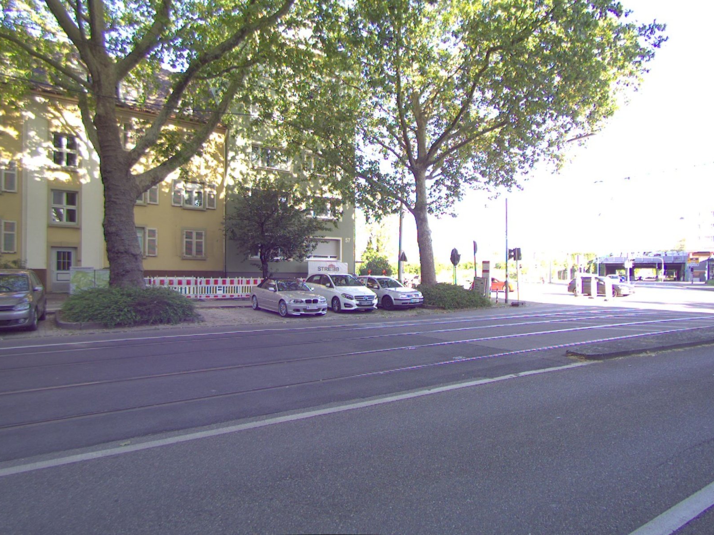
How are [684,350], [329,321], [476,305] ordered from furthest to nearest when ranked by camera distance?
[476,305] → [329,321] → [684,350]

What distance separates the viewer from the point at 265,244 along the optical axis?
80.3ft

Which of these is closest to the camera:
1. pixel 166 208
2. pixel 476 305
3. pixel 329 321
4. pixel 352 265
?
pixel 329 321

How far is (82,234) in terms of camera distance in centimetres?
2289

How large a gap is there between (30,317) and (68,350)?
16.4ft

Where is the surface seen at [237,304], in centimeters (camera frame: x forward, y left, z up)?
(1880, 521, -155)

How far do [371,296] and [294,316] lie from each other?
153 inches

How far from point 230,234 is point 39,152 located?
10.3m

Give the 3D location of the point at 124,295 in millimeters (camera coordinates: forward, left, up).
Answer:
(12863, 6993, -810)

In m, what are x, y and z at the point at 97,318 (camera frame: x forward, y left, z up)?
(11.96, 7.31, -1.39)

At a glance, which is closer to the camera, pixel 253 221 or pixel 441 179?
pixel 441 179

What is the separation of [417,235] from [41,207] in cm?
1941

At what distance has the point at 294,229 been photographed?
30.1 meters

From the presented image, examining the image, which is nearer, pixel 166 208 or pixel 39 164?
pixel 39 164

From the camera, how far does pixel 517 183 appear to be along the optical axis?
26614 millimetres

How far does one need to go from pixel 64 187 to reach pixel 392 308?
1834 centimetres

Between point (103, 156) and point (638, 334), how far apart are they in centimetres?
1528

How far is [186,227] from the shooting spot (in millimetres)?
26294

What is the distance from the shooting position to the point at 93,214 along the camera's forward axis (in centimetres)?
2319

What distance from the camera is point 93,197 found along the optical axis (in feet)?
76.1

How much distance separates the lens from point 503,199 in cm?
2470

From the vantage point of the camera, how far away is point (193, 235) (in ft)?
86.9
